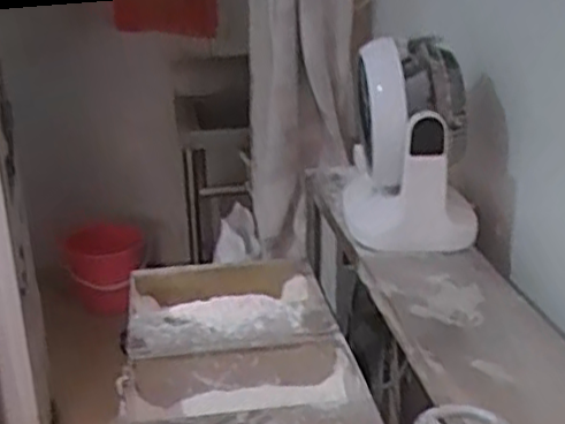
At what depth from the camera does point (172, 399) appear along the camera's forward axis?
1.045 meters

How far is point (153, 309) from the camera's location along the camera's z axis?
120.7cm

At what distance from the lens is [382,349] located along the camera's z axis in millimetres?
1563

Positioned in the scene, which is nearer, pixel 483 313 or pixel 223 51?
pixel 483 313

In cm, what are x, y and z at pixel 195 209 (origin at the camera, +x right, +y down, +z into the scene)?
(-31.4, -1.0, 279.1)

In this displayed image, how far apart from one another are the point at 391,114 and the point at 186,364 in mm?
440

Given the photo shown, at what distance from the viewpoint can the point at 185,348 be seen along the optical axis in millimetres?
1039

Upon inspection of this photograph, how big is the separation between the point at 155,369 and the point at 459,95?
0.557 meters

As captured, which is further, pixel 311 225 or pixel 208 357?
pixel 311 225

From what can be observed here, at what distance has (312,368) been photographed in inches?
42.00

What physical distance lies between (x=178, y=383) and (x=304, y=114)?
36.16 inches

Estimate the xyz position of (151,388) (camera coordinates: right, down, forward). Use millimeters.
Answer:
(-176, 237, 1039)

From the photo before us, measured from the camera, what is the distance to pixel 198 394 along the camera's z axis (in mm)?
1050

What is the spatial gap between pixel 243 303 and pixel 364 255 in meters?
0.185

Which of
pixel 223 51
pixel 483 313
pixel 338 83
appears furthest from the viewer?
pixel 223 51

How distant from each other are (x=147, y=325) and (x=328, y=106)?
35.06 inches

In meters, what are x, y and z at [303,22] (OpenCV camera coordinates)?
(0.046, -0.425, 1.755)

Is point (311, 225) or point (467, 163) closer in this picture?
point (467, 163)

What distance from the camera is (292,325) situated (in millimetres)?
1086

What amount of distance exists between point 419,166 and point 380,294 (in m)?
0.185

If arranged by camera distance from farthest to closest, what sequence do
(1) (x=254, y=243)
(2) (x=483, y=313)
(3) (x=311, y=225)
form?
1. (1) (x=254, y=243)
2. (3) (x=311, y=225)
3. (2) (x=483, y=313)

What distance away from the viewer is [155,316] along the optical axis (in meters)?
1.154

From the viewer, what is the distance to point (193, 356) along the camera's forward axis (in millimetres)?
1040
